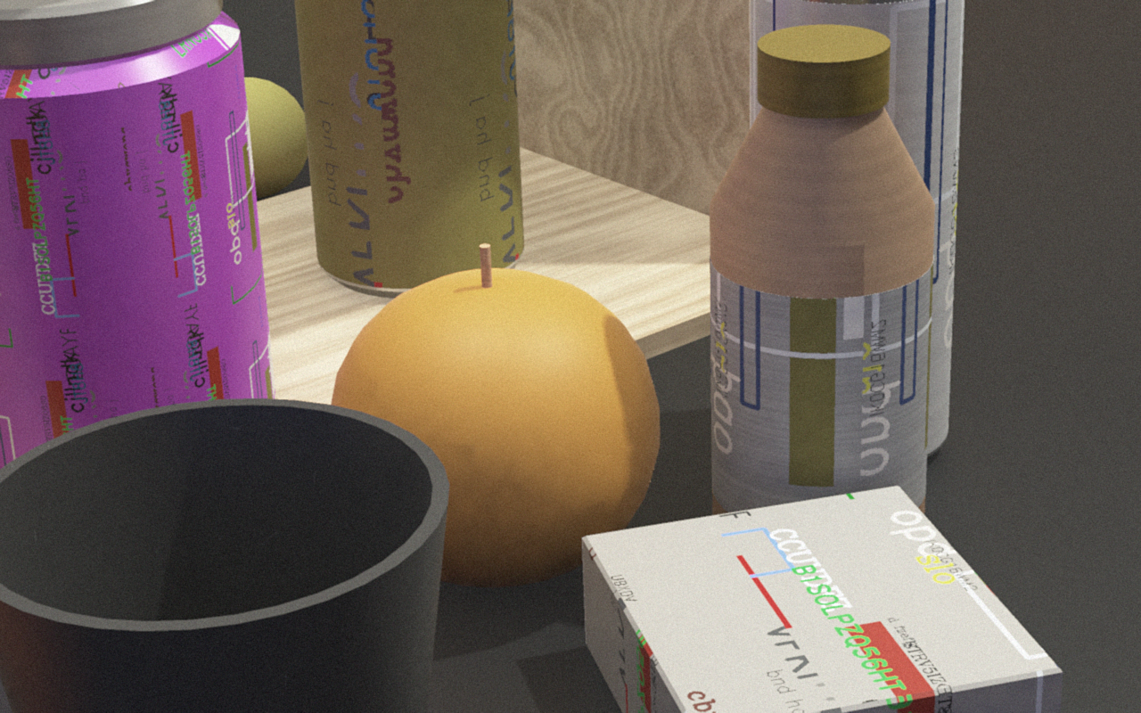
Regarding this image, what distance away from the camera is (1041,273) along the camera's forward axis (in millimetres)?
712

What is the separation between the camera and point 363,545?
16.98 inches

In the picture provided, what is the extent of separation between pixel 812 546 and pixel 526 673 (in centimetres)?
7.1

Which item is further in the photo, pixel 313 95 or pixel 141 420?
pixel 313 95

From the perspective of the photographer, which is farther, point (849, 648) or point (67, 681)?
point (849, 648)

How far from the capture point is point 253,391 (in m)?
0.592

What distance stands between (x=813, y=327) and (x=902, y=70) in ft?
0.243

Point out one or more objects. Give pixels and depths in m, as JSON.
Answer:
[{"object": "bottle", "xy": [820, 284], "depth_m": 0.503}]

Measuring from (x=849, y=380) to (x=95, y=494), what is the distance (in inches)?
7.01

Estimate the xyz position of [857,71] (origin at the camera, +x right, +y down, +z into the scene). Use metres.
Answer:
(0.064, -0.063, 0.495)

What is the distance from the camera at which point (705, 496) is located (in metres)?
0.582

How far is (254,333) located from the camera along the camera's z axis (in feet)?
1.935

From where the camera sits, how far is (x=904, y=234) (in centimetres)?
50.4

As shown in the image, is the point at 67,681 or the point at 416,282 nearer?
the point at 67,681

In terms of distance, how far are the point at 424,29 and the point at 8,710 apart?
24.6 cm

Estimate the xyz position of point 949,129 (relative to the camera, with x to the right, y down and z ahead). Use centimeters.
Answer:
(9.4, -5.6, 55.6)

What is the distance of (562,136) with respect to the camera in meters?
0.797

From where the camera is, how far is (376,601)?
373 millimetres
